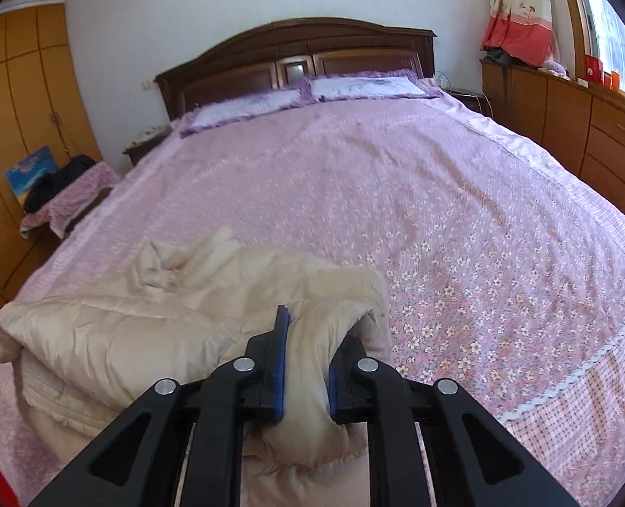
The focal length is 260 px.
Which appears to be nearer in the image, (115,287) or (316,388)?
(316,388)

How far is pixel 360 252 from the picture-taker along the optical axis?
1.023 ft

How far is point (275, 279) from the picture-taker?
239 mm

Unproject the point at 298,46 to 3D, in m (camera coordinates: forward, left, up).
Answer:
(1.381, 0.081, 1.430)

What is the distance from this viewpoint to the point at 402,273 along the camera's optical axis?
27.3cm

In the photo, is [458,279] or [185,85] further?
[185,85]

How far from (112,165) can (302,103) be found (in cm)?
197.4

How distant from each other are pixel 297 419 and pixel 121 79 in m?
2.557

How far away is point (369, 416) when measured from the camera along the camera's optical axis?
6.5 centimetres

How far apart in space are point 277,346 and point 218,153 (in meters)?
0.826

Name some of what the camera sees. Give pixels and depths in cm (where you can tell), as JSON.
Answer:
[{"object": "jacket", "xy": [146, 326]}, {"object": "bedspread", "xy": [433, 195], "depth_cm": 38.7}, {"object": "dark wooden headboard", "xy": [298, 52], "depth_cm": 141.2}]

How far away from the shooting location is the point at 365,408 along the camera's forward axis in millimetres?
66

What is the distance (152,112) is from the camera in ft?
5.301

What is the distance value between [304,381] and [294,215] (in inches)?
13.37

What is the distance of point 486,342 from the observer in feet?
0.618

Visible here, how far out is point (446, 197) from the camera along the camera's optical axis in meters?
0.377

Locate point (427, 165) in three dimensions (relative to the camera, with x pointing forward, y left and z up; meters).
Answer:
(0.479, -0.236, 0.179)

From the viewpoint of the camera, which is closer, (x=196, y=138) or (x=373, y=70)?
(x=196, y=138)
